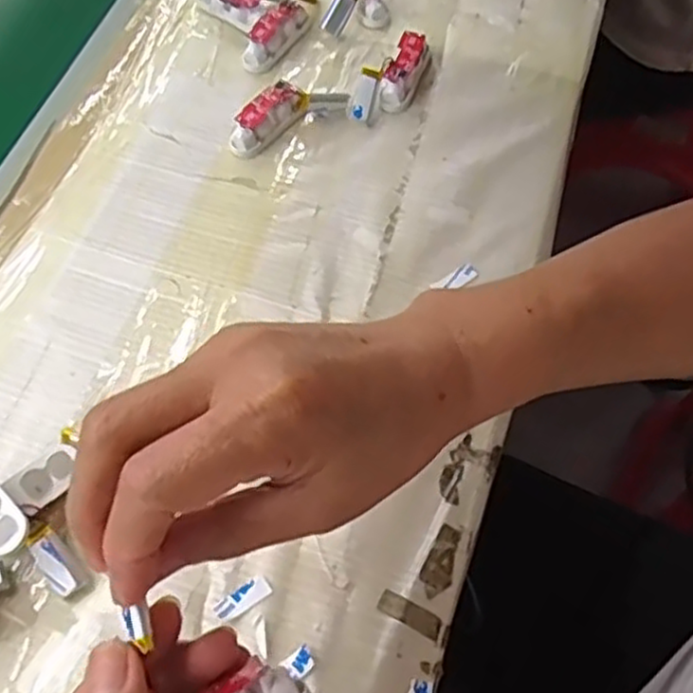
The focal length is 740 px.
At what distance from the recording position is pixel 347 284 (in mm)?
420

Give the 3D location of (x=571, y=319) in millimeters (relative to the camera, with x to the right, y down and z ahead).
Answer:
(84, -10, 278)

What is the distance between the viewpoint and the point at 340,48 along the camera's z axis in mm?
513

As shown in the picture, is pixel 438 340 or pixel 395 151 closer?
pixel 438 340

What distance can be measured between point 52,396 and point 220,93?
231 millimetres

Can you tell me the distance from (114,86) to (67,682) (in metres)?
0.368

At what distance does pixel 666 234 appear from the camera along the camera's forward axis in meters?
0.306

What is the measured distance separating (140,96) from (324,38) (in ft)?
0.435

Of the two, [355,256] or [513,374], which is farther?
[355,256]

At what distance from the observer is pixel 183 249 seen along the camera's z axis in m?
0.439

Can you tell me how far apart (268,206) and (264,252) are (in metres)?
0.034

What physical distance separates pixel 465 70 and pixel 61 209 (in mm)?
278

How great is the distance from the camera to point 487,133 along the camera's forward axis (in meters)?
0.464

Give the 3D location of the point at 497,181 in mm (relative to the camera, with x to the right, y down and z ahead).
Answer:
(92, -101, 448)

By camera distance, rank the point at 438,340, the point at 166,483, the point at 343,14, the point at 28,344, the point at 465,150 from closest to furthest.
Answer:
the point at 166,483 → the point at 438,340 → the point at 28,344 → the point at 465,150 → the point at 343,14

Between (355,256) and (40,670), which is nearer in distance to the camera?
(40,670)

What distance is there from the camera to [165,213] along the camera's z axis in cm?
45.0

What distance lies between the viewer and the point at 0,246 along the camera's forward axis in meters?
0.446

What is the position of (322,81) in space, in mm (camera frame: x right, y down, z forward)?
(-16, -182, 502)

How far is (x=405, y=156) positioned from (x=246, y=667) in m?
0.320

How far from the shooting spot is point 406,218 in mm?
439

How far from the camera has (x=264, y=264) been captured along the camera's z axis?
1.417 ft

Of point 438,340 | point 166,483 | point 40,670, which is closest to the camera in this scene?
point 166,483
